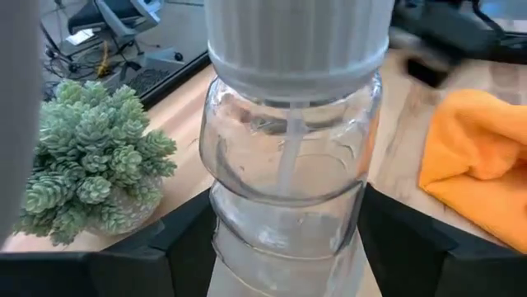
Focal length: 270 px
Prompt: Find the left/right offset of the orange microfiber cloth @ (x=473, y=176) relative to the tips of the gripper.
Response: 0.189 m right

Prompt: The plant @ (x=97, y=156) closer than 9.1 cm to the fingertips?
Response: nope

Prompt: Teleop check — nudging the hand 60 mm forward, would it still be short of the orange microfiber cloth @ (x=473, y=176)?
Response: yep

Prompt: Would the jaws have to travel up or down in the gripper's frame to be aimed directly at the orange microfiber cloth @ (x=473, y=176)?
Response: down

